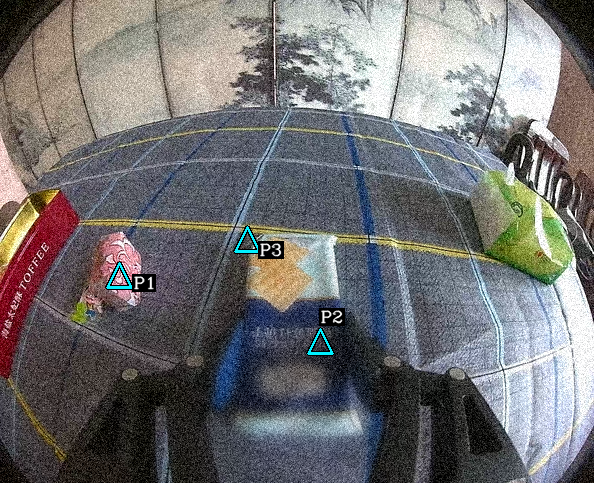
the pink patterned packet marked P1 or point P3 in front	pink patterned packet marked P1
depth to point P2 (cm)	10.3
